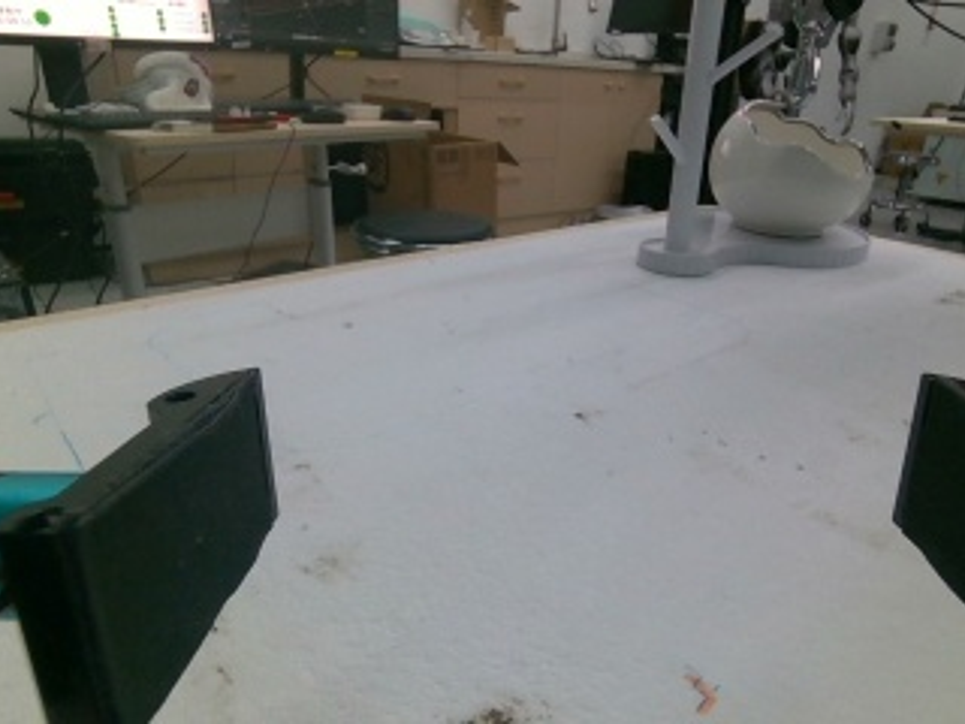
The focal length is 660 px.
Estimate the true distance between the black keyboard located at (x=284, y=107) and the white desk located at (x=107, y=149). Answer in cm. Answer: roughly 41.9 centimetres
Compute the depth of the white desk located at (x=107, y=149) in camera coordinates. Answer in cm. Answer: roughly 148.1 centimetres
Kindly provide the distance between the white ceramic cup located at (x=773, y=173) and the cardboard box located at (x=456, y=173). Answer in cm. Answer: roughly 181.5 centimetres
